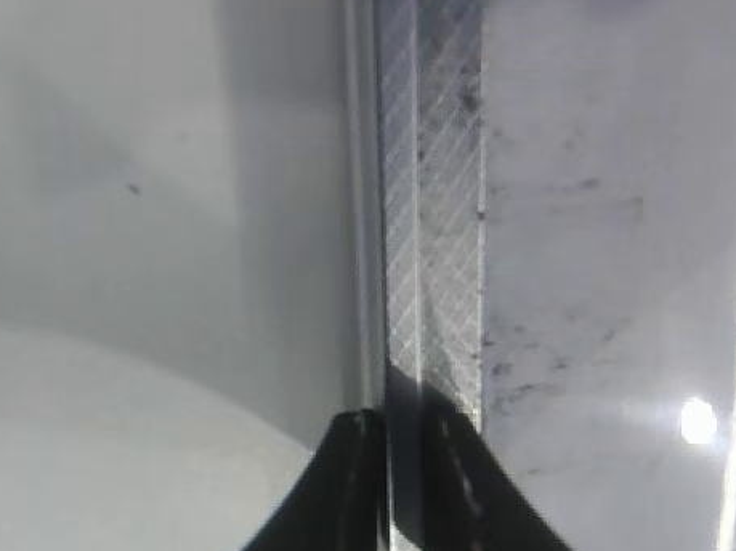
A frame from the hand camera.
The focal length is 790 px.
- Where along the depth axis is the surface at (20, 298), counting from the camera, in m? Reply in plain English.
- From where the picture was taken, the surface at (20, 298) is about 0.107 meters away.
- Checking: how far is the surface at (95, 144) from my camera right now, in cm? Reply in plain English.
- The surface at (95, 144) has a depth from the camera of 10.2 centimeters.
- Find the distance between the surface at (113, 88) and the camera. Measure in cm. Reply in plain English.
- The surface at (113, 88) appears at a camera distance of 10.0 centimeters.
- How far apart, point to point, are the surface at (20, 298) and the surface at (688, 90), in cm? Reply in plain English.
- A straight line from the surface at (20, 298) to the surface at (688, 90) would be 9.7 centimeters long.
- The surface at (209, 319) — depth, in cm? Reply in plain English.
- The z-distance from the camera to the surface at (209, 319) is 11.5 centimeters.
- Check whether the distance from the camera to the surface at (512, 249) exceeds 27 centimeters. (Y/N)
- N
